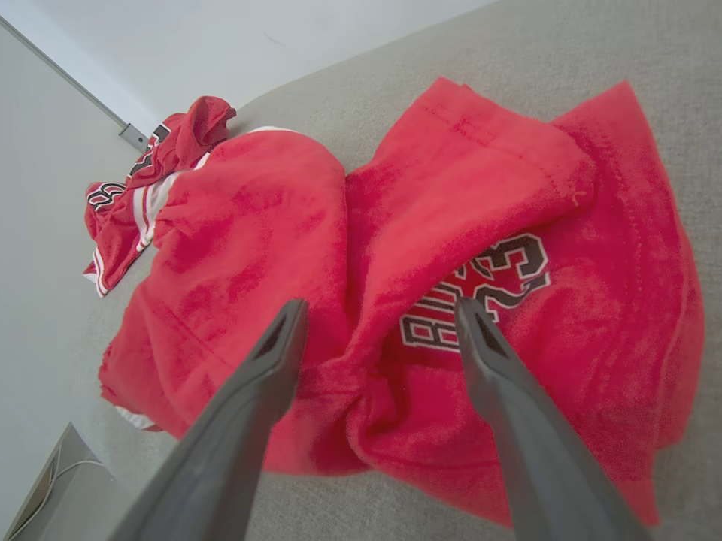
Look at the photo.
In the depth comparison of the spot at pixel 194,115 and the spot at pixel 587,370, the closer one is the spot at pixel 587,370.
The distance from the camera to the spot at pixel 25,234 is eight hundred forty-five millimetres.
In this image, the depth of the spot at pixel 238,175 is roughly one hundred eighty millimetres.
